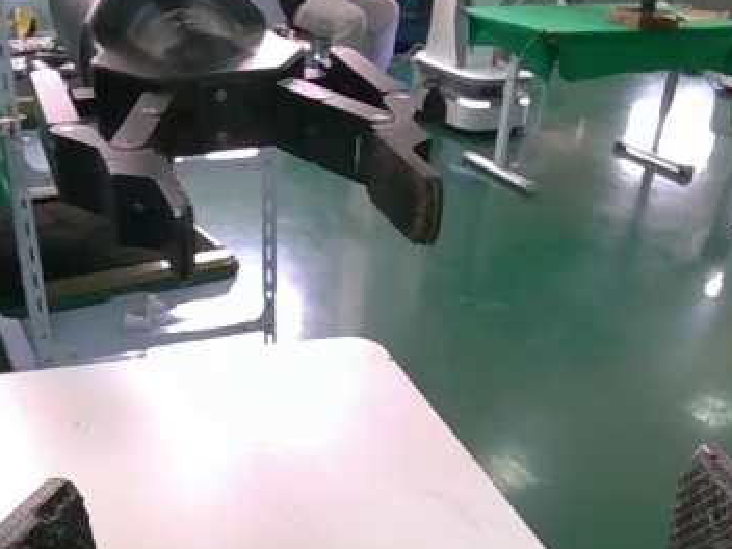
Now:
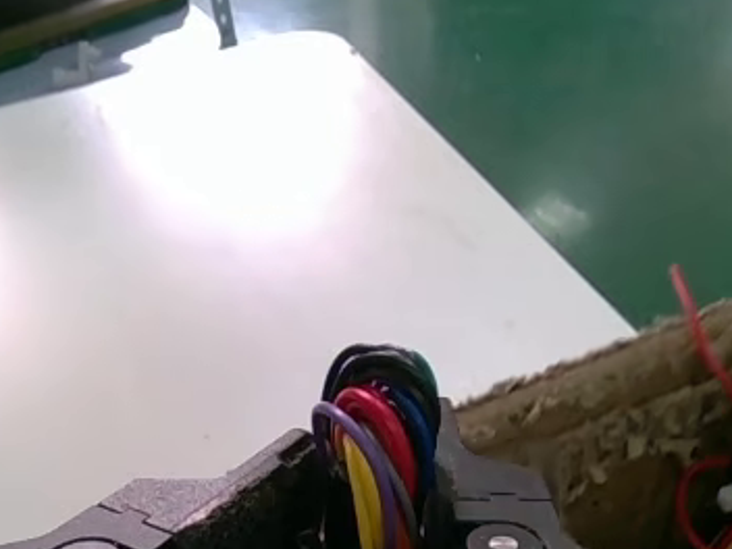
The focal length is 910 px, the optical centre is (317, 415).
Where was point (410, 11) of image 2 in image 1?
[406, 289]
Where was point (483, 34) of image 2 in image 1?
[467, 317]
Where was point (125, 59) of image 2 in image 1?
[180, 311]
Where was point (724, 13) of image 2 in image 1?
[667, 329]
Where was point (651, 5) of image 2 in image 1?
[608, 313]
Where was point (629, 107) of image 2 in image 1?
[585, 397]
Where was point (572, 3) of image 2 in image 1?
[543, 302]
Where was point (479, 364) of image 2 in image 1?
out of view
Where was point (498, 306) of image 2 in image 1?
out of view
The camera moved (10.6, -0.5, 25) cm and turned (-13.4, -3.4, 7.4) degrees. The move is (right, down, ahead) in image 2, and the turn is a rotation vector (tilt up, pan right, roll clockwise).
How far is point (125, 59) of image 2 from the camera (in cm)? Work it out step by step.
Match in image 1: (180, 311)
Lens distortion: small
With the camera's turn undone = (180, 311) rotated by (13.4, 3.4, -7.4) degrees = (202, 104)
Parallax in x = 202 − 125 = 77 px
Pixels from centre = 202 − 317 = -115 px
Depth = (focal length × move right − pixels from centre × move ahead) ÷ parallax = (910 × 10.6 − (-115) × 25) ÷ 77 = (9646 − (-2875)) ÷ 77 = 12521 ÷ 77 = 162.6 cm
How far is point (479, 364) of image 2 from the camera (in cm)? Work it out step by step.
Match in image 1: out of view, so can't triangulate
Depth by eye ≈ 61.1 cm
